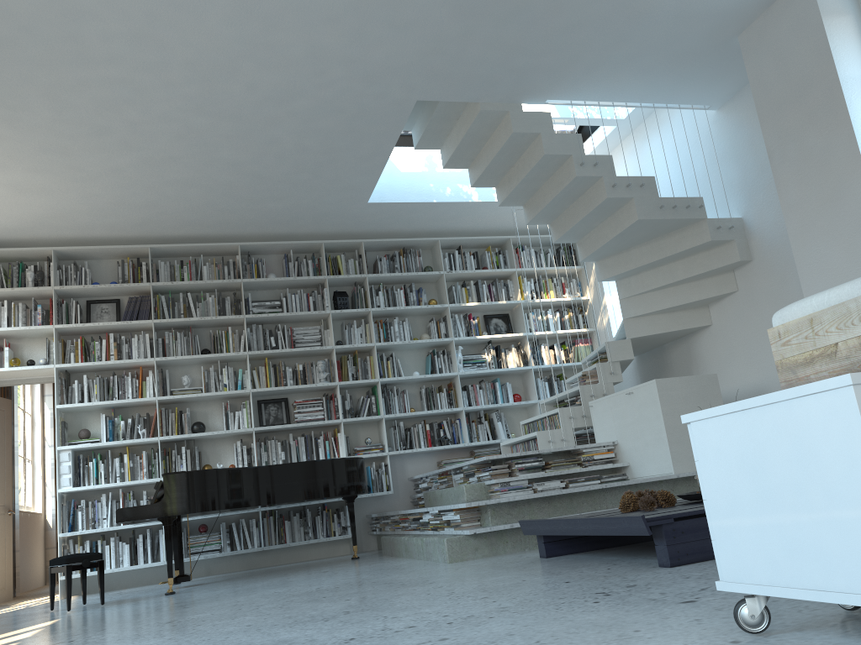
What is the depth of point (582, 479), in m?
5.63
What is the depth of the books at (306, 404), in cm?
739.5
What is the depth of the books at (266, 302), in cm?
754.8
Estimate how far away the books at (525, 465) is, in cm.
565.7
